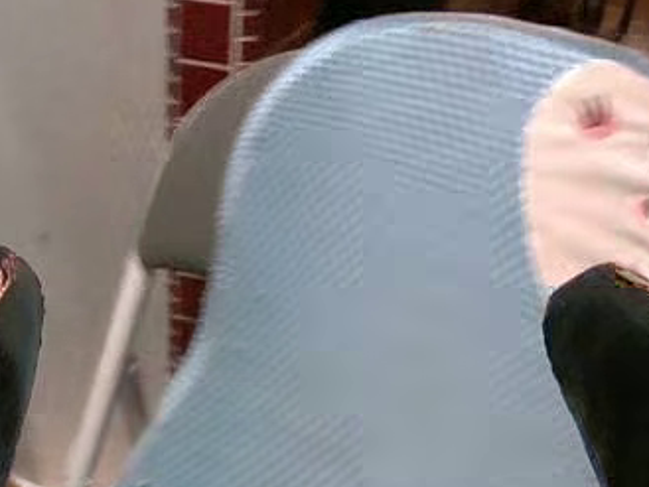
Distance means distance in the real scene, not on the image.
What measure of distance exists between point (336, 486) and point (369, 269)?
0.400 feet

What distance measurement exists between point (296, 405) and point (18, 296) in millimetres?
383

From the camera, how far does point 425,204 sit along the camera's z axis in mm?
454

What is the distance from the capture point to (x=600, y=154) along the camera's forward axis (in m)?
0.44

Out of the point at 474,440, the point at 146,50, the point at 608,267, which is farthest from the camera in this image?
the point at 146,50

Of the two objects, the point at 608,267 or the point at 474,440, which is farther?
the point at 474,440

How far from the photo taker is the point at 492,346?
436 mm

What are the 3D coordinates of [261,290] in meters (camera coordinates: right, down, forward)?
(-0.039, 0.029, 0.477)

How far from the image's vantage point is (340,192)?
467 mm

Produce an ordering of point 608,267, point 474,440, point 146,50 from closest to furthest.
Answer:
point 608,267, point 474,440, point 146,50

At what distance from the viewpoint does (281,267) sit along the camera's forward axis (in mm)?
475

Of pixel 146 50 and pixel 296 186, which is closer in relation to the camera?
pixel 296 186

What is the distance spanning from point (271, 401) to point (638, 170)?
0.23 m

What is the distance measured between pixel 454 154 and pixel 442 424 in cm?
14.8

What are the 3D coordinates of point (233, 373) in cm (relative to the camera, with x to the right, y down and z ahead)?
(-5.5, 7.8, 47.7)

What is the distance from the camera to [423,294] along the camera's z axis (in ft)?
1.47

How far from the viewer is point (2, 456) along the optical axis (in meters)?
0.08

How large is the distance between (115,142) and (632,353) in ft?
2.32

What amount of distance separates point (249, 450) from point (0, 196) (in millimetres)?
496

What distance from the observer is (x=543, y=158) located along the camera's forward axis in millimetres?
442

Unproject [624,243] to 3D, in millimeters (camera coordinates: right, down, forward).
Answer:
(153, 0, 430)

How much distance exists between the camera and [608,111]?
43.8 centimetres
